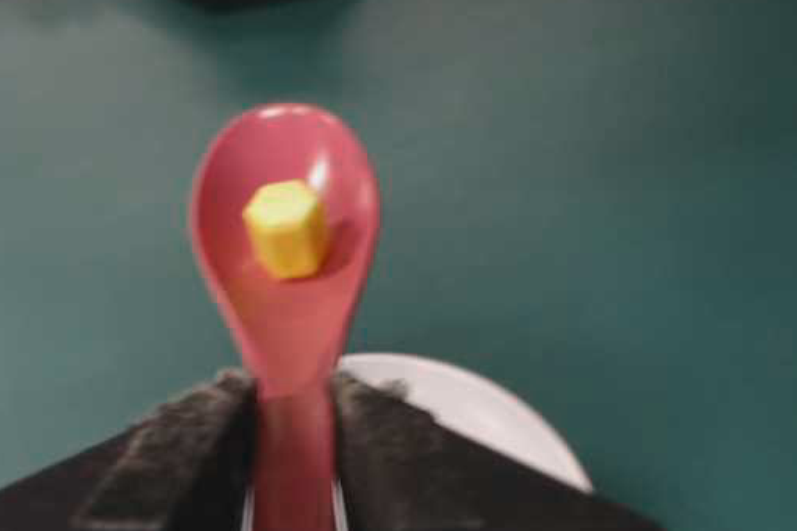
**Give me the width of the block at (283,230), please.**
0.6 inches

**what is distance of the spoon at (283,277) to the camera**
7.8 inches

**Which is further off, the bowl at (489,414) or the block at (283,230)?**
the bowl

